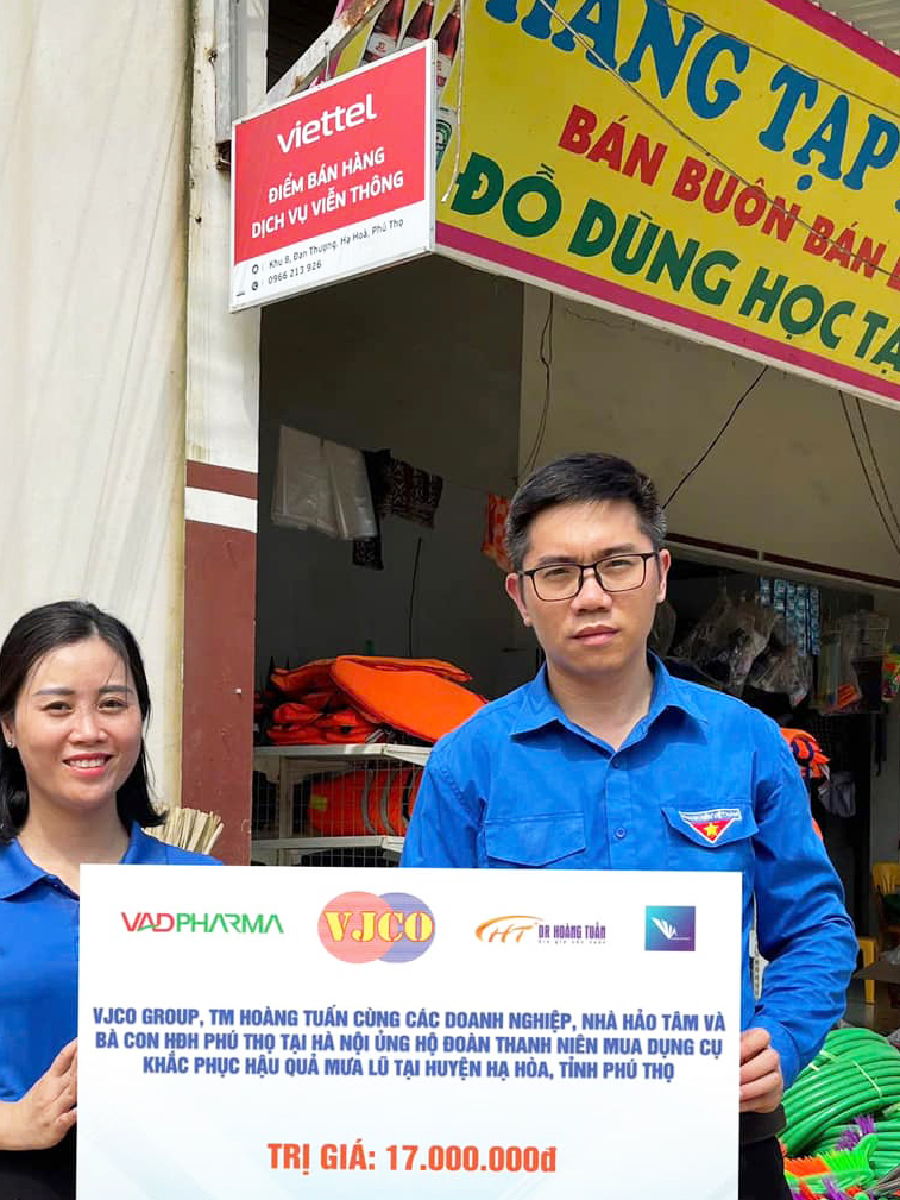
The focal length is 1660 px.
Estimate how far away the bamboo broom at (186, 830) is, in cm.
450.0
